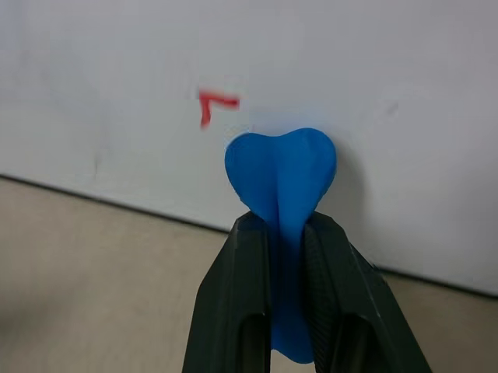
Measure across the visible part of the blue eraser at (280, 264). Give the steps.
Real size: about 6.4 cm
Edges: (280, 135), (280, 351)
Size in pixels = 351 - 135 = 216 px
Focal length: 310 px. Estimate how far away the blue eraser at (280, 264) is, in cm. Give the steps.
Depth = focal length * real size / size in pixels = 310 * 6.4 / 216 = 9.2 cm
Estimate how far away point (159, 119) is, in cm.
11.4
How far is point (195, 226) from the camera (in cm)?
15.9
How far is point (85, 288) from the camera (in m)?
0.154
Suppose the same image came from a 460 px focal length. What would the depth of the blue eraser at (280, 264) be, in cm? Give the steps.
Depth = focal length * real size / size in pixels = 460 * 6.4 / 216 = 13.6 cm
